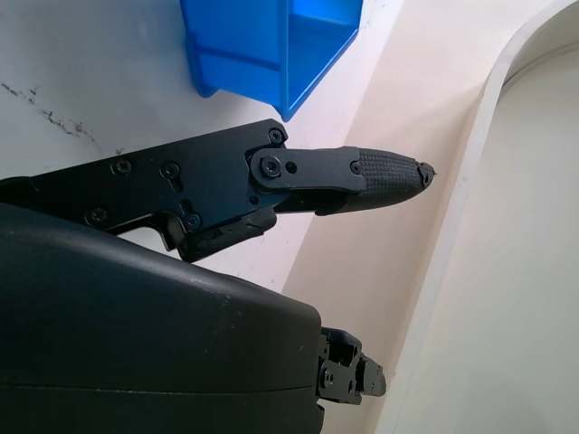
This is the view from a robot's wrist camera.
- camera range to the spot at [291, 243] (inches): 23.6
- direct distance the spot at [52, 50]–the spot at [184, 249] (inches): 4.5
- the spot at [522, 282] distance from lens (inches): 26.4
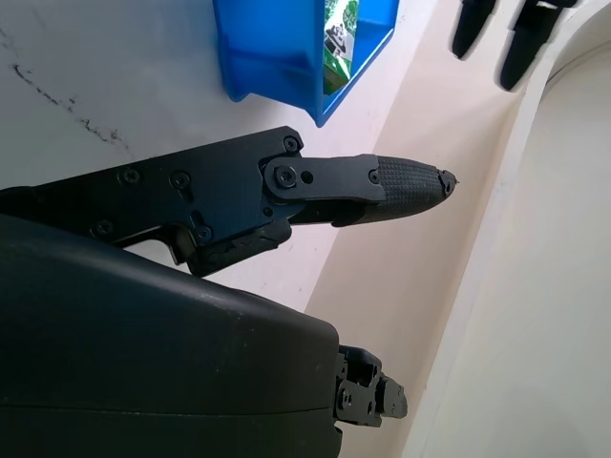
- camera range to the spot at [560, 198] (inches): 27.8
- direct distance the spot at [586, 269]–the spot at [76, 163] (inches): 31.1
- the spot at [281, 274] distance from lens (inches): 18.5
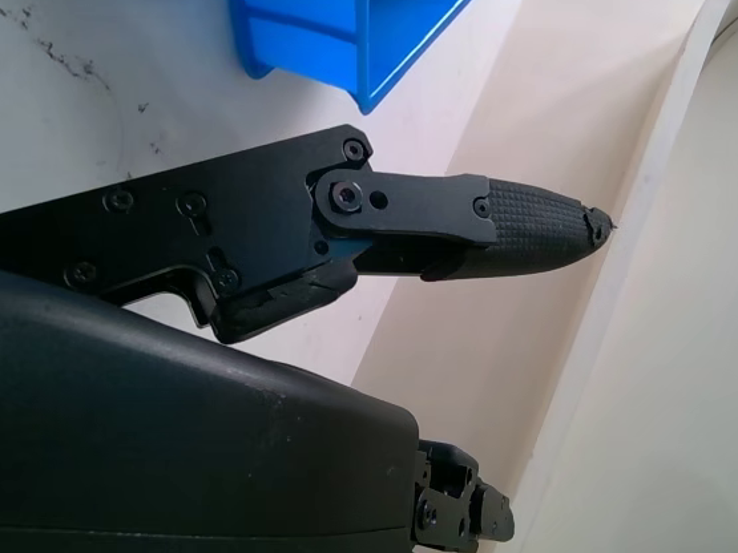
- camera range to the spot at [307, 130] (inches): 11.8
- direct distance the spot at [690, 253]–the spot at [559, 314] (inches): 8.3
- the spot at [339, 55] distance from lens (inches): 8.4
